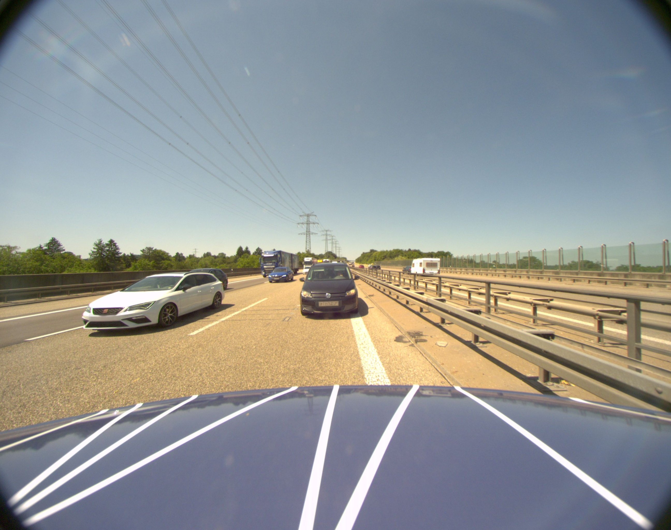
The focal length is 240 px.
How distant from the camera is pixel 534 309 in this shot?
5197 millimetres

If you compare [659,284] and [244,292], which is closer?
[244,292]

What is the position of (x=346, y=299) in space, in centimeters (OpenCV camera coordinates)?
(28, 89, 668)

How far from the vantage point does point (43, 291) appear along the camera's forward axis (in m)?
12.5

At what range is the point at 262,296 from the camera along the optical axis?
13.3 m

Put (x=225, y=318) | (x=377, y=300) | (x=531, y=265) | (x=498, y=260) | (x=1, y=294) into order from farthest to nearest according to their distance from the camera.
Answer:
(x=498, y=260)
(x=531, y=265)
(x=1, y=294)
(x=377, y=300)
(x=225, y=318)

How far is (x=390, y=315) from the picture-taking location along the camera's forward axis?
7.19 meters

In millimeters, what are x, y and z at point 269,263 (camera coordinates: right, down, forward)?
(-9530, -535, 33472)

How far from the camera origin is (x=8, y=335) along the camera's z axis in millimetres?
6467

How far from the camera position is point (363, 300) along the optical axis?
10.5 metres

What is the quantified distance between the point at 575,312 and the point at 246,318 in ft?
27.4

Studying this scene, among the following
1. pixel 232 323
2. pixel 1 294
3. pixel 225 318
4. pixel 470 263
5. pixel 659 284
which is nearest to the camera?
pixel 232 323

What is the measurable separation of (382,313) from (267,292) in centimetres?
935

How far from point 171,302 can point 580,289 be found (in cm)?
2498

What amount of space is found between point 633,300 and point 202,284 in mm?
20030

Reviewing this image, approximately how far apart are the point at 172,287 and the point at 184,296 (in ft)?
5.86

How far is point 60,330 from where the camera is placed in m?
6.82

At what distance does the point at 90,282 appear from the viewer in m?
16.0

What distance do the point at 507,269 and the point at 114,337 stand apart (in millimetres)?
40175

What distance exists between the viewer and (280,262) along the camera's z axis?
34845 millimetres

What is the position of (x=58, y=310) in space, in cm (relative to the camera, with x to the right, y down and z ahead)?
(-1213, 187, 1028)

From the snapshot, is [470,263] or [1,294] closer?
[1,294]

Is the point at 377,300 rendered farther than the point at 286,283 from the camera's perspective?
No
